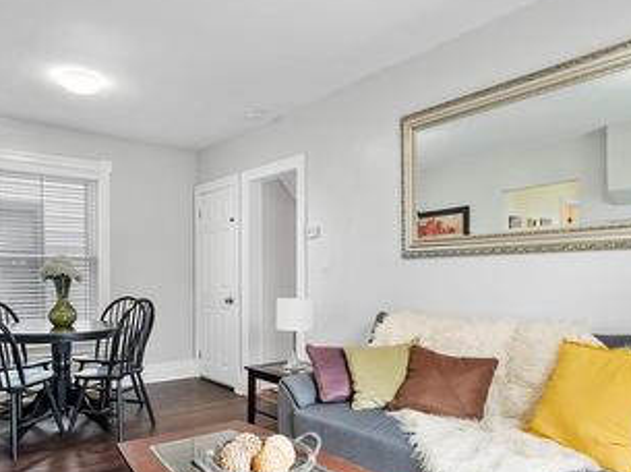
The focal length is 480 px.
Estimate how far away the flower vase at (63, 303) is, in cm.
335.4
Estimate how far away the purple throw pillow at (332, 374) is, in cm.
260.4
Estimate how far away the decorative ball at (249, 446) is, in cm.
149.3
